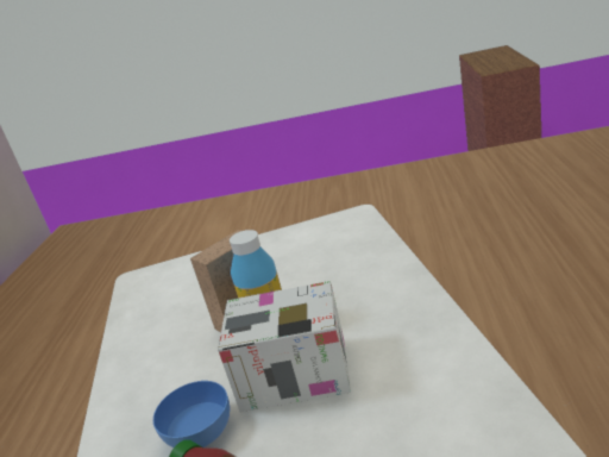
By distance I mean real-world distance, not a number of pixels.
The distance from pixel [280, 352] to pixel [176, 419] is 12 cm.
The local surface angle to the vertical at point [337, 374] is 0°.
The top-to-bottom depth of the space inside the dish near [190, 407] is 2 cm.
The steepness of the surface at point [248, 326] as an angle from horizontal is 0°.
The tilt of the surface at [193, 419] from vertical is 90°.
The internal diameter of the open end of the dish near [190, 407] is 7 cm.
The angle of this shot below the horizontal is 26°.
